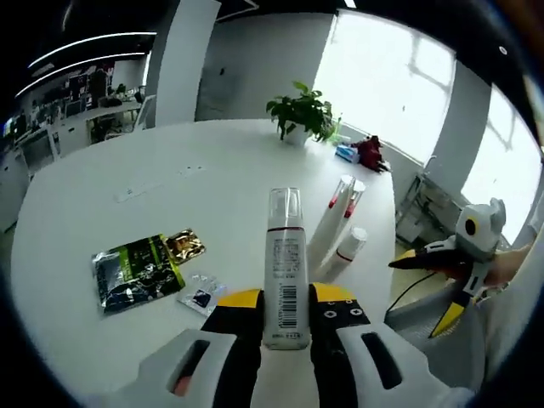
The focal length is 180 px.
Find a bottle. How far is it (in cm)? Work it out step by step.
Pixel: (284, 265)
Endpoints: (264, 268), (308, 268)
Size in the image = 308 - 264 = 44 px
Real size ≈ 2.8 cm
Distance from the camera = focal length × real size / size in the image = 180 × 2.8 / 44 = 11.5 cm
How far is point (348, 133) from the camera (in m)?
2.043
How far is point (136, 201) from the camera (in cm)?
32.4
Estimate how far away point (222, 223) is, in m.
0.351
